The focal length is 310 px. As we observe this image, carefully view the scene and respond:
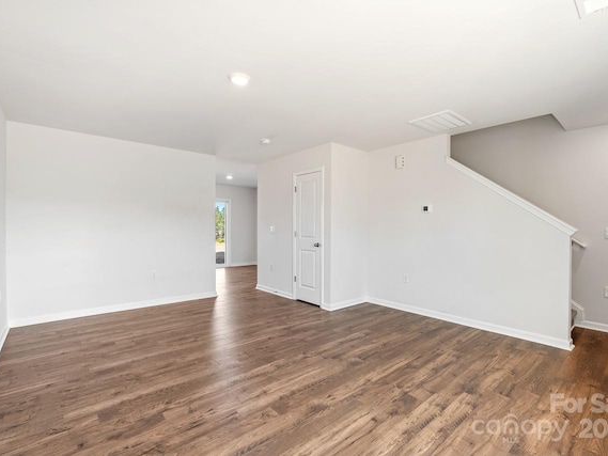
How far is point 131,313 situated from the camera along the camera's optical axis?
450cm

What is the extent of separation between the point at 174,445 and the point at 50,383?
4.77ft

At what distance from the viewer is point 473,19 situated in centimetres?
183

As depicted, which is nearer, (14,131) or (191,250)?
(14,131)

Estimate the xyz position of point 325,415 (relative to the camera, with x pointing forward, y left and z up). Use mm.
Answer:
(1999, -142, -1215)

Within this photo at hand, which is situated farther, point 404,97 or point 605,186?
point 605,186

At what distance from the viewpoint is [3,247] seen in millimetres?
3720

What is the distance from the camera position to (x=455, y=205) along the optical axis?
3966 mm

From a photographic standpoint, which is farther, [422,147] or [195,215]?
[195,215]

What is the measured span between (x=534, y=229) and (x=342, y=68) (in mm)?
2737

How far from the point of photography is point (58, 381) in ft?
8.33

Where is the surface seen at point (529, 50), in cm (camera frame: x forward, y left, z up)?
(212, -160, 125)

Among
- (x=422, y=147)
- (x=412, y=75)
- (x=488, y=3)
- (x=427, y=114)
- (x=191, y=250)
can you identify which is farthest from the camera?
(x=191, y=250)

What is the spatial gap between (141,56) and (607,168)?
493cm

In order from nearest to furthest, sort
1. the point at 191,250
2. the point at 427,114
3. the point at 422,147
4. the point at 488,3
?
the point at 488,3 < the point at 427,114 < the point at 422,147 < the point at 191,250

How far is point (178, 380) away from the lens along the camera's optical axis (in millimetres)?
2506

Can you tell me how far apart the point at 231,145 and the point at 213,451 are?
3984 mm

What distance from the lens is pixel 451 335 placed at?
3.45 m

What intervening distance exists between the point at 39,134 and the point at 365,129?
414cm

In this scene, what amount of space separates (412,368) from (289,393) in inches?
43.8

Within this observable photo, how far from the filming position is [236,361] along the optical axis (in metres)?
2.85

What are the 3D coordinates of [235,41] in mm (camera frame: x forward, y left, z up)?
(2111, 455, 1258)

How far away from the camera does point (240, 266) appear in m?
9.59
